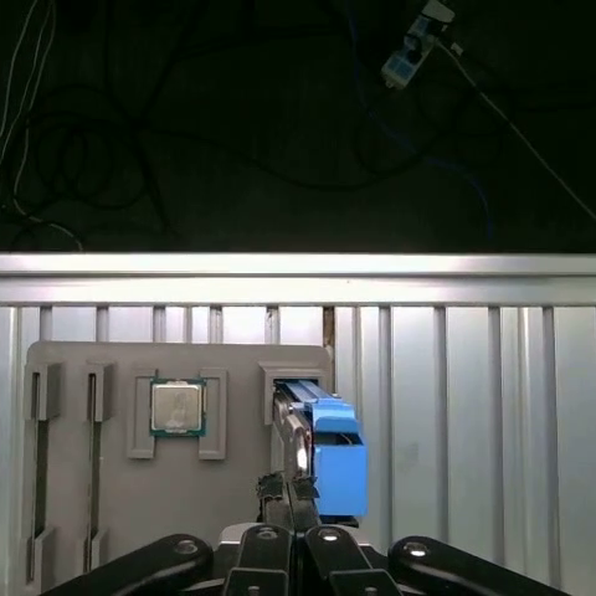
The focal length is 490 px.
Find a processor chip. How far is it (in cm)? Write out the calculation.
Location: (176, 400)
Edge pixels: (177, 380), (177, 436)
Span in pixels = 436 - 380 = 56 px
Physical span: about 3.7 cm
Distance = focal length * physical span / span in pixels = 490 * 3.7 / 56 = 32.4 cm
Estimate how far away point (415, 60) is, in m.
1.198
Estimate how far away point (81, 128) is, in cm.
119.1
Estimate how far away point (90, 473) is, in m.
0.322
